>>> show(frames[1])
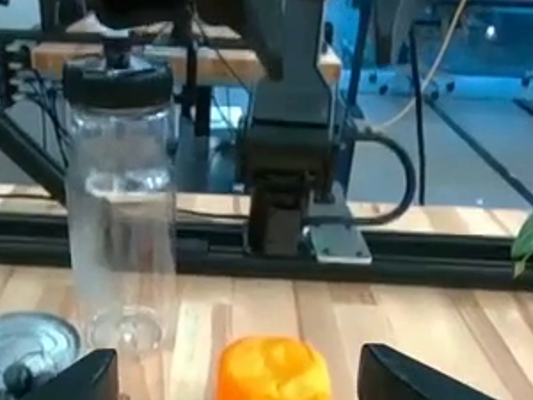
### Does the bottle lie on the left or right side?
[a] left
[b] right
[a]

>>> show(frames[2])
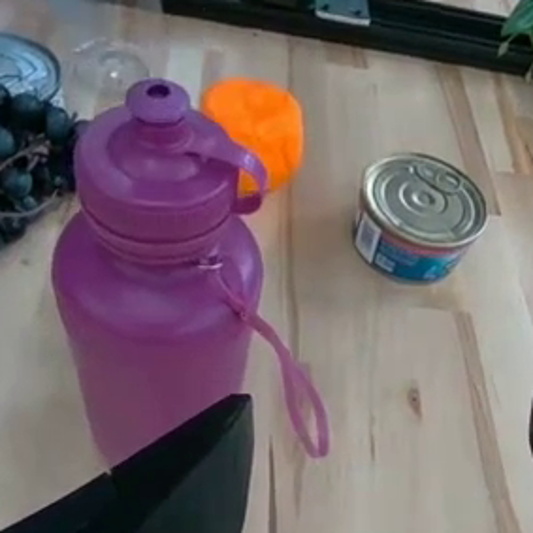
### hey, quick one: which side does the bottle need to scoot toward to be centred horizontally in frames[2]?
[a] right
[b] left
[a]

